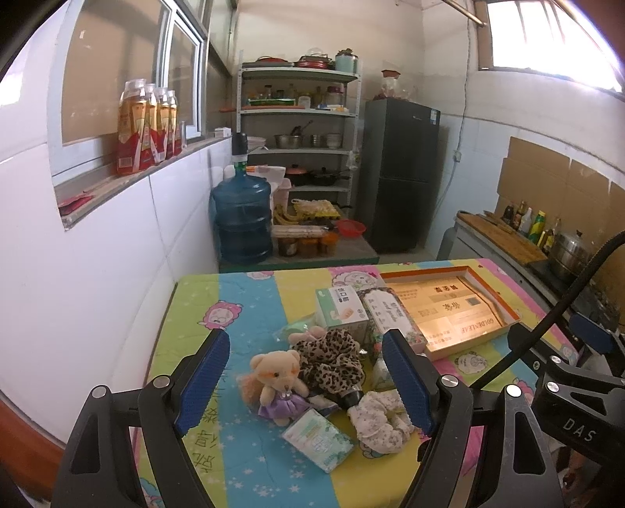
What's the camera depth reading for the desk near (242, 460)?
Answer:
8.7 inches
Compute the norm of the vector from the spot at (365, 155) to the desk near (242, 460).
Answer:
93.7 inches
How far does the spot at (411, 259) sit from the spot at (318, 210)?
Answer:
48.1 inches
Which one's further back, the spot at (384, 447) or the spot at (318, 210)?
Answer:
the spot at (318, 210)
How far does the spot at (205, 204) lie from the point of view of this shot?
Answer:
34.3 inches
